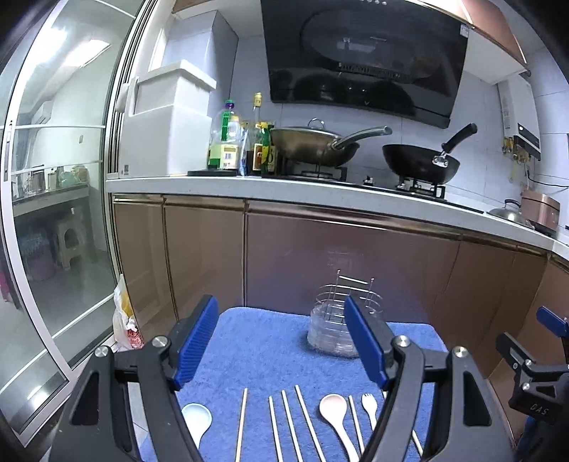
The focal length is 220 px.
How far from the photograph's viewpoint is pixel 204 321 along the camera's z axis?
0.096 meters

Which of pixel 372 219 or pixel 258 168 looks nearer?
pixel 372 219

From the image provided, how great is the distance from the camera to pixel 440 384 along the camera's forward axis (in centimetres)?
5.7

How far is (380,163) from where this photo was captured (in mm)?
913

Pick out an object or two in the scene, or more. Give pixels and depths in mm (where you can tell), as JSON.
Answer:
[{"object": "white fork", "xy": [369, 405], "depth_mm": 279}, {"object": "plastic bag", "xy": [125, 320], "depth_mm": 725}, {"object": "blue towel", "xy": [270, 355], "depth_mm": 412}, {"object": "wire utensil holder", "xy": [341, 320]}, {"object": "pink spoon", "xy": [334, 409], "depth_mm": 272}, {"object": "pale blue spoon", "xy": [197, 418], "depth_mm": 236}]

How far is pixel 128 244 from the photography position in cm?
62.4

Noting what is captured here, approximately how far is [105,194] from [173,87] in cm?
58.9

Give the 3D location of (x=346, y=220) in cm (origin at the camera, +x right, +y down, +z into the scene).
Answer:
(14.2, -4.2, 46.7)

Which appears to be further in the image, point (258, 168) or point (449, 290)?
point (258, 168)

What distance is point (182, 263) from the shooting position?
591 millimetres

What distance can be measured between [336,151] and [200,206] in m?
0.434

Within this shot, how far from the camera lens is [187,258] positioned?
581 mm

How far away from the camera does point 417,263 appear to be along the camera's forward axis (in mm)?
462

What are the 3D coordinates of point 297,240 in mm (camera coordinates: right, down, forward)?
(36, 3, 504)

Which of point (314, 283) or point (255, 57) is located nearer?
point (314, 283)

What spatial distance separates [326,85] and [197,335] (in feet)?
3.303

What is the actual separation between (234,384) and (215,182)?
0.441 metres

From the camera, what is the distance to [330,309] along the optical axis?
0.410 meters
